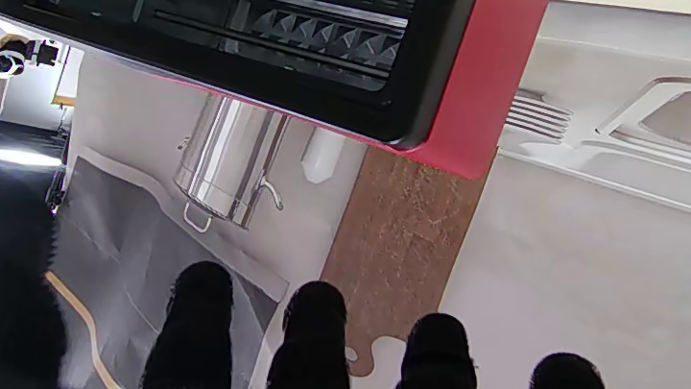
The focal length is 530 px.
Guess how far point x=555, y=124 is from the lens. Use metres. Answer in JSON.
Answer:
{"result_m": 0.498}
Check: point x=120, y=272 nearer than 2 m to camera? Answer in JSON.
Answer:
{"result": true}
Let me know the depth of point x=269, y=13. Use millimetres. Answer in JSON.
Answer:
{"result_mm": 416}
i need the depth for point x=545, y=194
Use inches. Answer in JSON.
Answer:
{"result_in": 20.0}
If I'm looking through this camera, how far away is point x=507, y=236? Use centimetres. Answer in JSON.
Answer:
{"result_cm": 52.3}
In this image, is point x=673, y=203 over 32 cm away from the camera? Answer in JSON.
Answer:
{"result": true}
